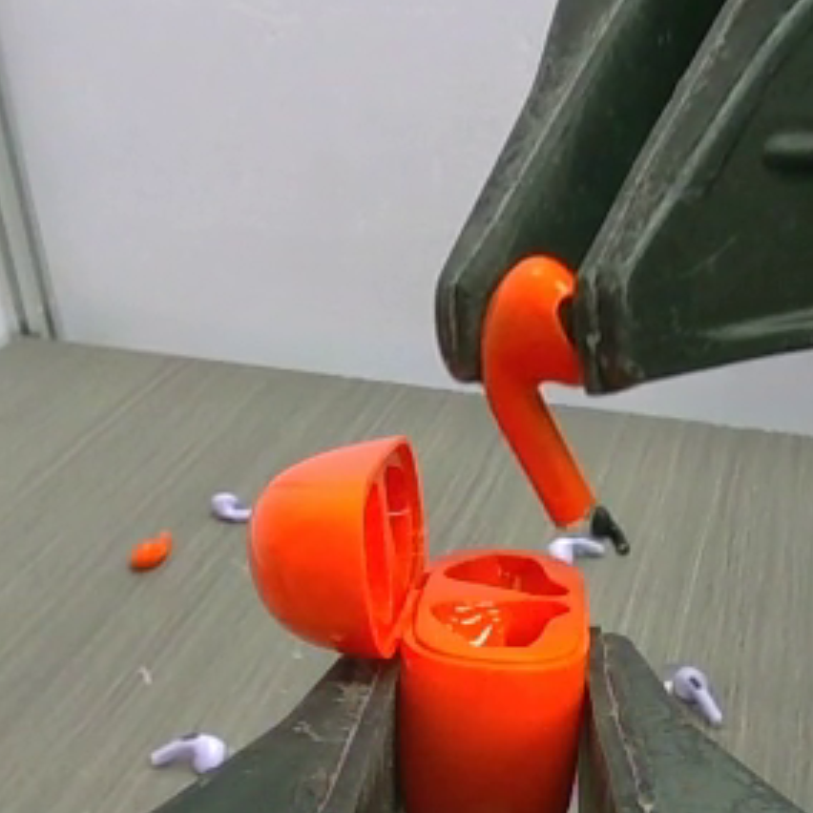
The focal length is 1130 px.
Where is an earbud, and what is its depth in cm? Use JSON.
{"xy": [522, 393], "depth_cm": 13.0}
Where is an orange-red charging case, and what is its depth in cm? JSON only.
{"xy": [493, 722], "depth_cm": 11.6}
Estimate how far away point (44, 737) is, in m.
0.497
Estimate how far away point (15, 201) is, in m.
0.856
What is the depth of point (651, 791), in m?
0.091
